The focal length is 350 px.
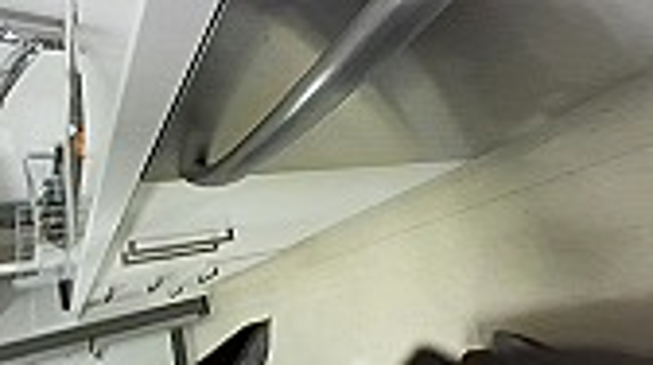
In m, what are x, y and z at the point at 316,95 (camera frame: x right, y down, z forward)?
(-0.005, -0.048, 0.194)

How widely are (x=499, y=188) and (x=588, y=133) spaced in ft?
0.727

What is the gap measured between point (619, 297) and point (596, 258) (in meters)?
0.083

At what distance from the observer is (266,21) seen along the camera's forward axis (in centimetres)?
20.5

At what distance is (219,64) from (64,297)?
2.330 meters

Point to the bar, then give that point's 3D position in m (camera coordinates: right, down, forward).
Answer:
[320,87], at (-0.003, -0.051, 0.189)

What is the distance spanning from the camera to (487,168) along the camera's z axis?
91.2cm

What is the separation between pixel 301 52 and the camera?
241 millimetres

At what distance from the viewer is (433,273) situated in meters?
1.054

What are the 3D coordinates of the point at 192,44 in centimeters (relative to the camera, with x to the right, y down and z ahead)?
(-7.8, -8.0, 20.5)

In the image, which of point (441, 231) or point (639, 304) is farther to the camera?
point (441, 231)

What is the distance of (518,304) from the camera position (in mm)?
864

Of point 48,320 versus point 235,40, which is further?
point 48,320

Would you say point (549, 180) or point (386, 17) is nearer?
point (386, 17)

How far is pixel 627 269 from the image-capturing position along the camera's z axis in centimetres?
70.3

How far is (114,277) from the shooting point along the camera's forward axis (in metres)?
1.106

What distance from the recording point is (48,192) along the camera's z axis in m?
1.492

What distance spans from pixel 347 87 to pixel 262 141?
3.26 inches
